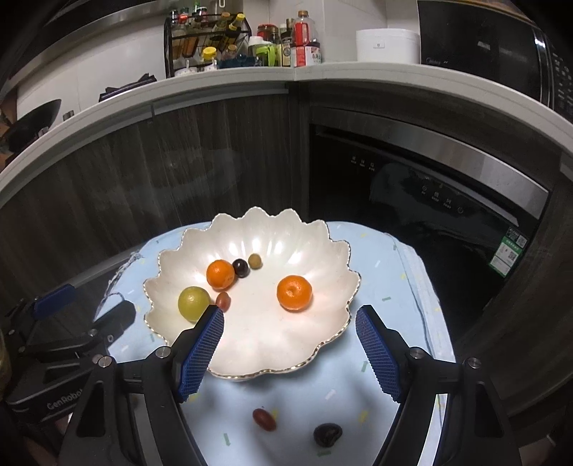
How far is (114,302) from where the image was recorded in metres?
0.292

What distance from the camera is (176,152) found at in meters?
0.441

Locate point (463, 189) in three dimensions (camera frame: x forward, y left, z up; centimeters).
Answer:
(28.2, -29.8, 9.9)

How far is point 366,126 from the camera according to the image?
0.401m

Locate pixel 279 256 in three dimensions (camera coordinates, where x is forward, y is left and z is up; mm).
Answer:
(364, 16, -15)

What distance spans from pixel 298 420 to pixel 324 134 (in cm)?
59.4

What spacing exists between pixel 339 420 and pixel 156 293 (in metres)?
0.277

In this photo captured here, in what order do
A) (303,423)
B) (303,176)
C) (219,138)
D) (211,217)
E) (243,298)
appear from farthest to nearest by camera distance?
(303,176), (211,217), (219,138), (243,298), (303,423)

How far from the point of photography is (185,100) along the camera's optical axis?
0.379 m

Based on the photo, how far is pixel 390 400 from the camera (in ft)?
0.609

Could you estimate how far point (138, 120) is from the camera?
342 mm

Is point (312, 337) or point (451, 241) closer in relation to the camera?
point (312, 337)

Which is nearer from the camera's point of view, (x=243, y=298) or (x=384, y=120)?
(x=243, y=298)

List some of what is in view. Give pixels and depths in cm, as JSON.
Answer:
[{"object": "small olive-green grape", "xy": [255, 260], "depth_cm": 34.8}, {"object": "orange tangerine", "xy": [220, 274], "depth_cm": 30.2}, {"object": "small oblong red grape", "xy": [223, 300], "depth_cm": 29.0}, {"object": "yellow-green round fruit", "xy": [193, 303], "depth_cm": 25.6}, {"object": "wrinkled dark fruit", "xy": [327, 434], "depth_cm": 15.3}]

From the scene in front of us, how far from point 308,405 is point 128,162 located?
568 millimetres

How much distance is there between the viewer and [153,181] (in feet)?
1.461

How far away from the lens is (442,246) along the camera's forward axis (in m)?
0.368

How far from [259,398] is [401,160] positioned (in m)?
0.458
